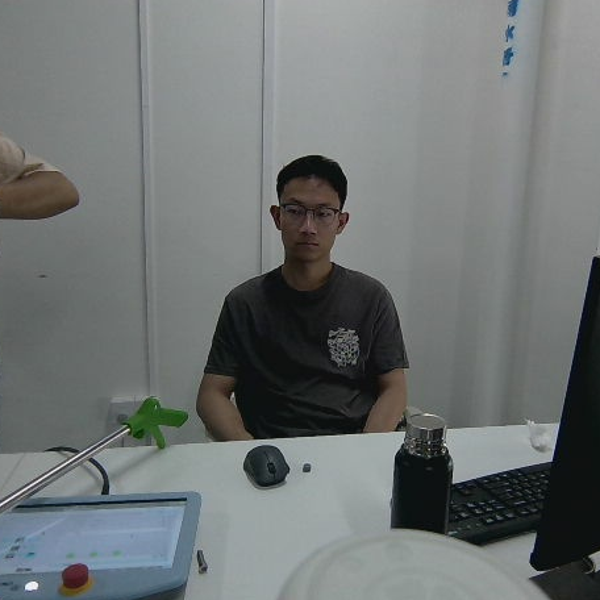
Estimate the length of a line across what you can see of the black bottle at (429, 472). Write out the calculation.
Actual span ≈ 6.6 cm
Endpoints: (395, 469), (451, 475)
Span in pixels = √((451 − 395)² + (475 − 469)²) = 56 px
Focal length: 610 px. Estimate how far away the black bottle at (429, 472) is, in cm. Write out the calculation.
Depth = focal length × actual span ÷ span in pixels = 610 × 6.6 ÷ 56 = 71.9 cm
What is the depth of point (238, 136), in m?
2.21
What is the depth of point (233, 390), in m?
1.56
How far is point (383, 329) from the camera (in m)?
1.57
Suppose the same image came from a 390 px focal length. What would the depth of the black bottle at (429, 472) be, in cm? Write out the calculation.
Depth = focal length × actual span ÷ span in pixels = 390 × 6.6 ÷ 56 = 46.0 cm
